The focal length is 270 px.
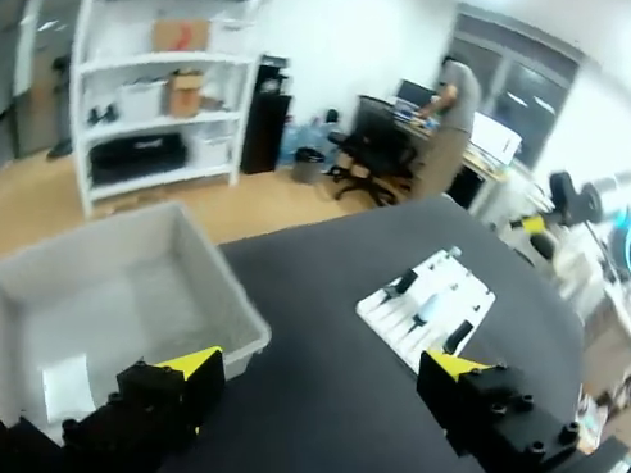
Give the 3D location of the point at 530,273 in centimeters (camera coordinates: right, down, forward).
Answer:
(64.6, 10.0, 61.8)

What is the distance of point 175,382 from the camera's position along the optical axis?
0.06 meters

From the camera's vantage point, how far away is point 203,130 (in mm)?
1772

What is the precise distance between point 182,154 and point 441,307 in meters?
1.82

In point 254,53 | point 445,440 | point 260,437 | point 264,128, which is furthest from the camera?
point 264,128

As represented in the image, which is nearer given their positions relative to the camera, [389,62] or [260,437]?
[260,437]

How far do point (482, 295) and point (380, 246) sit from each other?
237 millimetres

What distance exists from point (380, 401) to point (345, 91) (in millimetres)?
2710

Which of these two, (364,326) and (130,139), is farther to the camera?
(130,139)

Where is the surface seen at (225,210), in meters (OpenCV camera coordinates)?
(-0.587, -0.171, 1.685)

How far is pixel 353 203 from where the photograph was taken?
2.21 metres

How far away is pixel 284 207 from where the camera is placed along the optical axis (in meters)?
1.89

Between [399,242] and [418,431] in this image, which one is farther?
[399,242]

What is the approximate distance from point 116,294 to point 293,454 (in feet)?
0.94

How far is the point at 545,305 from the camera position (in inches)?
19.91

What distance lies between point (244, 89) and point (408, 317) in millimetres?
1759

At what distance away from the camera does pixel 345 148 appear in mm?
2101

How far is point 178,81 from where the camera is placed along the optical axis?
1.20 meters

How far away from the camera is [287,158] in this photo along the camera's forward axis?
2403 millimetres

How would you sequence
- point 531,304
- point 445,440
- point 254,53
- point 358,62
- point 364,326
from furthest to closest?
point 358,62
point 254,53
point 531,304
point 364,326
point 445,440

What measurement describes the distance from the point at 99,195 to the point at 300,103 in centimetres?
180.2

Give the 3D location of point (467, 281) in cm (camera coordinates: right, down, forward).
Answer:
(30.8, 8.7, 48.0)

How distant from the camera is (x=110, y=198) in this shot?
1.48 m
